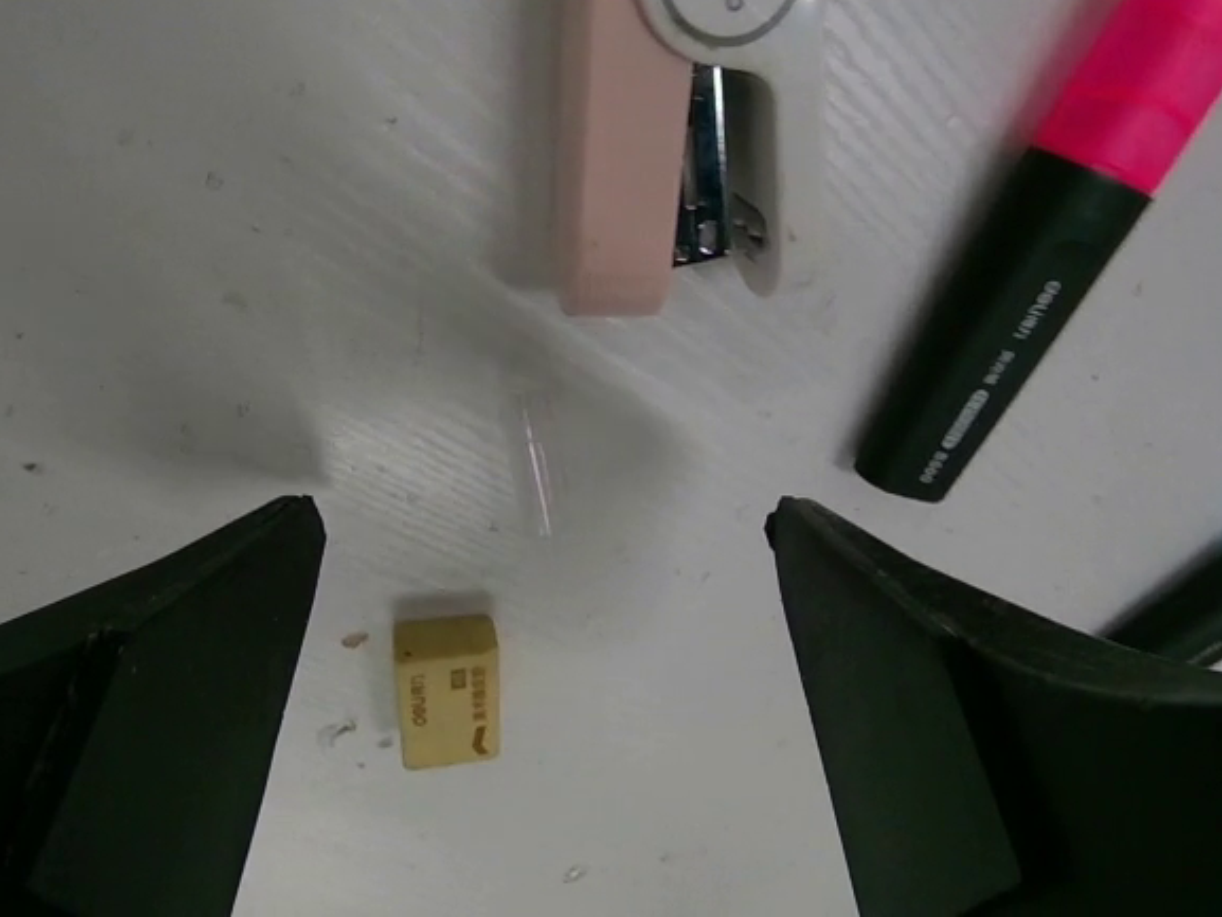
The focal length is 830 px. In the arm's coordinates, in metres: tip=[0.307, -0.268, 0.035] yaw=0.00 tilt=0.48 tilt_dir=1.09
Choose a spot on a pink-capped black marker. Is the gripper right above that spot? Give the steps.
Pink-capped black marker: pixel (1049, 250)
Spot straight below the gripper: (525, 458)
Offset right in the image ≈ 0.098 m
Offset up in the image ≈ 0.039 m
Image right, in the arm's axes = (cos(yaw), sin(yaw)) = (cos(0.00), sin(0.00)) = (1.000, 0.000)
Image up, in the arm's axes = (-sin(yaw), cos(yaw)) = (0.000, 1.000)
Move = offset right × image right + offset up × image up = 0.098 × (1.000, 0.000) + 0.039 × (0.000, 1.000) = (0.098, 0.039) m
New position = tip + move = (0.307, -0.268) + (0.098, 0.039) = (0.405, -0.229) m
Length of the move = √(0.098² + 0.039²) = 0.105 m
Lined up (within 0.02 m)? 0.105 ≥ 0.02, so no
